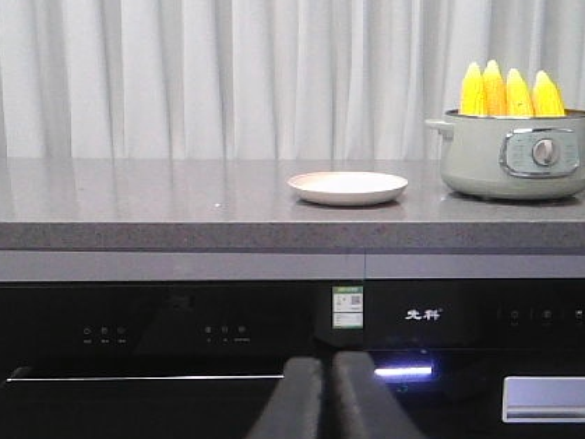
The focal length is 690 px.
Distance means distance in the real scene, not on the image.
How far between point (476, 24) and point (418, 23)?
4.96 inches

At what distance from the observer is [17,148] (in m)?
1.601

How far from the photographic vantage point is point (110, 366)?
988 mm

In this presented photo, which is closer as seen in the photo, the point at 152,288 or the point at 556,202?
the point at 152,288

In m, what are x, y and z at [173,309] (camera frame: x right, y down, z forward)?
(-0.164, 0.126, 0.972)

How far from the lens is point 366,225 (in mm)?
937

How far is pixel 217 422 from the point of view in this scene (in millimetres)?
996

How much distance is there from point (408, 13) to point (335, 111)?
10.35 inches

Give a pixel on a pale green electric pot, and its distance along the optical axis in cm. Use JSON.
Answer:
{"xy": [518, 157], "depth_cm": 100.2}

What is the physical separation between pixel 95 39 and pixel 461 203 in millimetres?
935

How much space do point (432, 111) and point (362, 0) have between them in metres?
0.286

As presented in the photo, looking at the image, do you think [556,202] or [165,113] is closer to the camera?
[556,202]

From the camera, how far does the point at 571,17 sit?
147.2 cm

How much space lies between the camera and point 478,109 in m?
1.132

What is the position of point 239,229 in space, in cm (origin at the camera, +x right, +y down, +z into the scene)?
(-7.1, 1.4, 94.5)

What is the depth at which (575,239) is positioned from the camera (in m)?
0.942

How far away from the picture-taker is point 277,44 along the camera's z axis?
1543 mm

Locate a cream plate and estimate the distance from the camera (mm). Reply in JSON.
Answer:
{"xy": [348, 189], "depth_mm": 1089}
